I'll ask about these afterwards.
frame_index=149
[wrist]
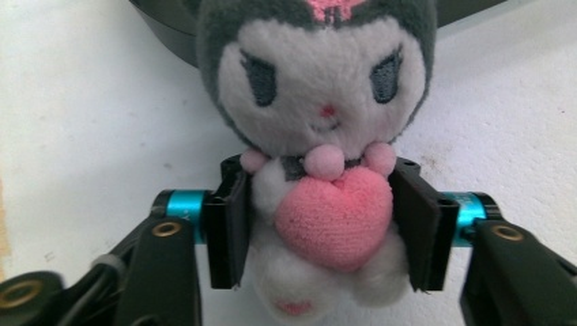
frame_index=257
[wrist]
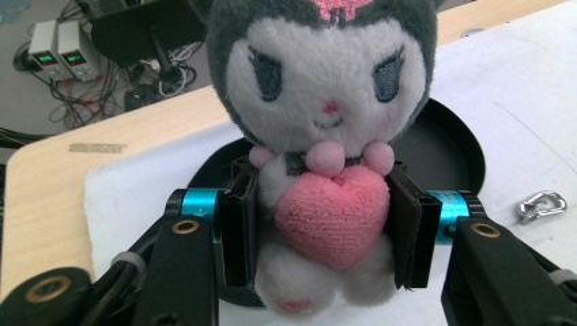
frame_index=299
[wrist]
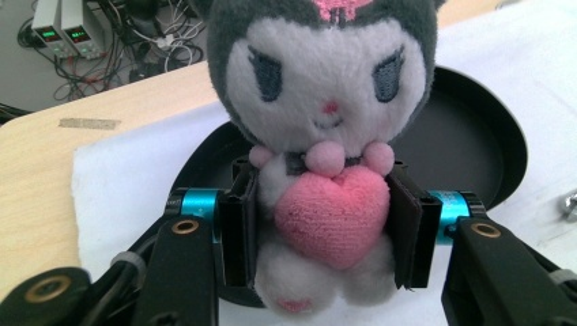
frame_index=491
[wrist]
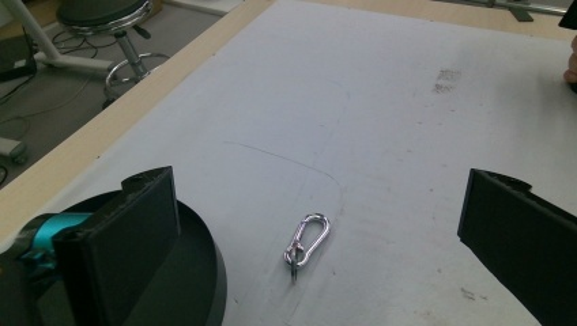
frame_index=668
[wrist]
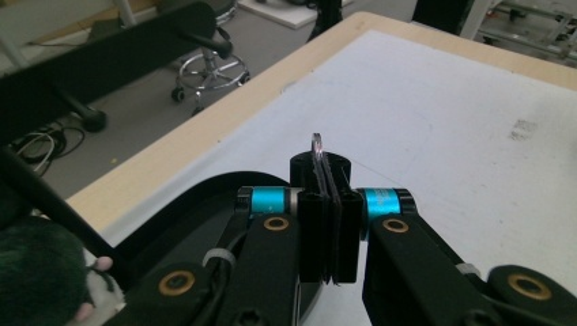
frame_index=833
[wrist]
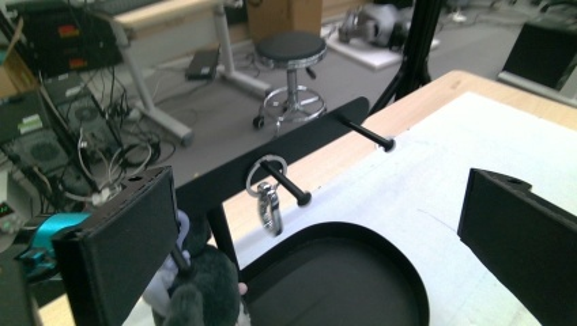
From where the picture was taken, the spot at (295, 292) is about 11.7 inches away.
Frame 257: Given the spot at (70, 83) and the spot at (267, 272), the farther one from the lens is the spot at (70, 83).
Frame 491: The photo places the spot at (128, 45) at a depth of 46.3 inches.
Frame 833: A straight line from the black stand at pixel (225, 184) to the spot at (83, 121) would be 56.5 inches long.
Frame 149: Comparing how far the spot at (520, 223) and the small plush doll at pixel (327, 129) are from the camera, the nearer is the small plush doll at pixel (327, 129).
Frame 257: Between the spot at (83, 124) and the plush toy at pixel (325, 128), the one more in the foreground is the plush toy at pixel (325, 128).
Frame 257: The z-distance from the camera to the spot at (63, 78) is 48.5 inches.
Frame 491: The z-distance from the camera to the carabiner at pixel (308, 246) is 8.8 inches.
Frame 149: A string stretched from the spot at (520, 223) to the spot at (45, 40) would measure 9.3 inches.
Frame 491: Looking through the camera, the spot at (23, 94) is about 58.7 inches away.
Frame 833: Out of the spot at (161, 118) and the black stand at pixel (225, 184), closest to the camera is the black stand at pixel (225, 184).
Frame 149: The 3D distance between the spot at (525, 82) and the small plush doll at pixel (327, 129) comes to 4.7 inches.
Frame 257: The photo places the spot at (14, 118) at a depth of 45.9 inches.
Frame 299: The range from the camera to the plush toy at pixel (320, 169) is 2.4 inches.
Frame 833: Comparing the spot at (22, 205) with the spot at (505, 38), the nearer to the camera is the spot at (22, 205).
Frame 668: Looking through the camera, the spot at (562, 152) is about 13.8 inches away.
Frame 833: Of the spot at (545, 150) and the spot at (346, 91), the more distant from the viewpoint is the spot at (346, 91).
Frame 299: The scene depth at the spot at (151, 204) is 9.9 inches.
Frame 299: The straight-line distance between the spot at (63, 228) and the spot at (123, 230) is 2.7 inches.
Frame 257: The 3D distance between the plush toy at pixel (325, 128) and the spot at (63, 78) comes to 61.0 inches.
